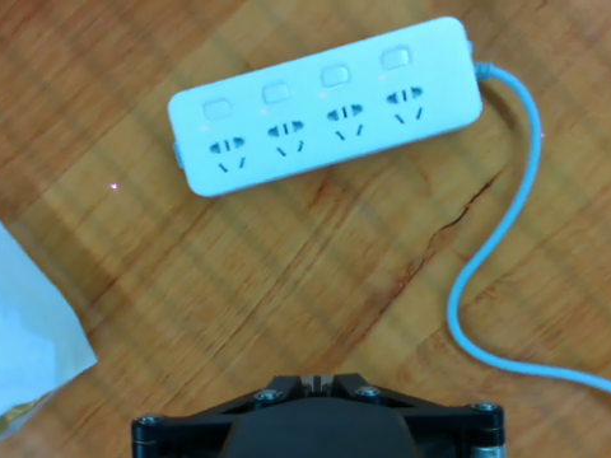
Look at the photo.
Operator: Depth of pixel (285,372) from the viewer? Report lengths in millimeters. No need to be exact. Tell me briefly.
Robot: 439 mm, roughly.
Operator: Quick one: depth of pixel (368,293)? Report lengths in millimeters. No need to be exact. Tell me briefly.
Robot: Estimated at 432 mm.
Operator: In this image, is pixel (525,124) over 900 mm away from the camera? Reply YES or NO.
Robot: NO
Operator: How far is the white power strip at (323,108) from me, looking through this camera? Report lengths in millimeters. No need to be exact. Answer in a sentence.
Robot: It's about 397 mm away.
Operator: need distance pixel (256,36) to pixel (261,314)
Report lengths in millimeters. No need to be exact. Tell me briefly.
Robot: Somewhere around 207 mm.
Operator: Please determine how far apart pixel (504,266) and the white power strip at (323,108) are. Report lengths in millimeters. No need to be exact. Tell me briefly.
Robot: Somewhere around 178 mm.
